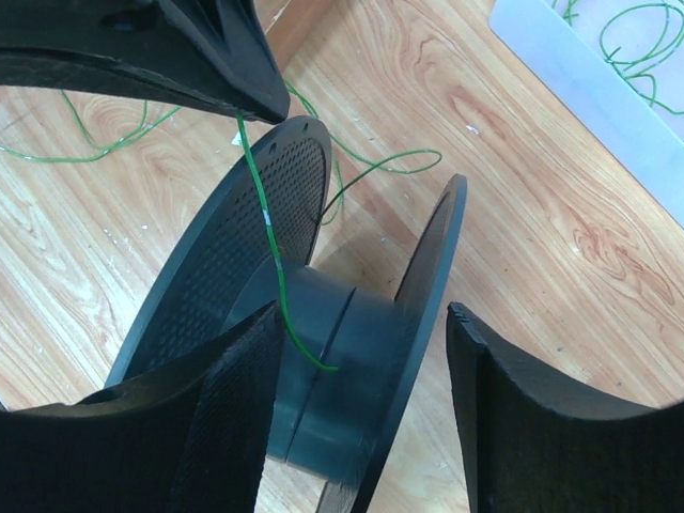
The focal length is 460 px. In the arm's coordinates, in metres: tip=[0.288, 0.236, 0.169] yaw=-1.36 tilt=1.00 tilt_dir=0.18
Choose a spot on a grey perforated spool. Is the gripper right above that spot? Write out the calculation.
Grey perforated spool: at (361, 330)
Going straight down, the gripper lands at: (366, 314)
Error right in the picture ~ -0.002 m
Error up in the picture ~ -0.006 m
Picture right, in the arm's axes = (cos(yaw), sin(yaw)) = (cos(-1.36), sin(-1.36)) = (0.209, -0.978)
Picture up, in the arm's axes = (-sin(yaw), cos(yaw)) = (0.978, 0.209)
Move = error right * picture right + error up * picture up = -0.002 * (0.209, -0.978) + (-0.006) * (0.978, 0.209) = (-0.006, 0.001) m
New position = tip + move = (0.288, 0.236) + (-0.006, 0.001) = (0.282, 0.237) m
Distance to move = sqrt((-0.006)**2 + 0.001**2) = 0.006 m
Lined up (within 0.02 m)? 0.006 < 0.02, so yes
